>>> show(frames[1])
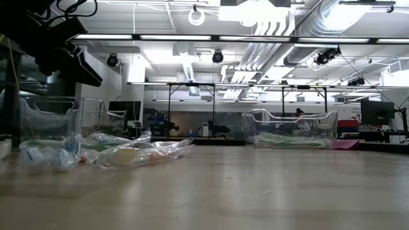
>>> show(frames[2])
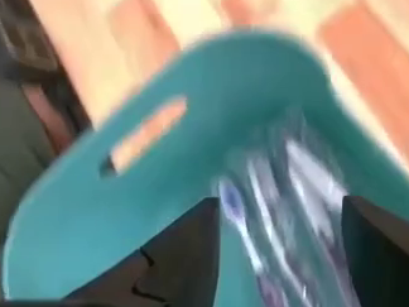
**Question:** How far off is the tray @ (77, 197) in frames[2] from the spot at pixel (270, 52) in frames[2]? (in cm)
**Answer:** I'd say 12.5cm.

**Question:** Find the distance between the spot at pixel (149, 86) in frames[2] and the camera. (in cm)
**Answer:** About 18.8cm from the camera.

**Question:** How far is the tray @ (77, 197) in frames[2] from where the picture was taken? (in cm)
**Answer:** Roughly 22.4cm.

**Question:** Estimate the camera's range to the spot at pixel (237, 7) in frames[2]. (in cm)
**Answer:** I'd say 30.4cm.

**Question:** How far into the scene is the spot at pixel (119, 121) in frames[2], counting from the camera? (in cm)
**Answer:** About 19.7cm from the camera.

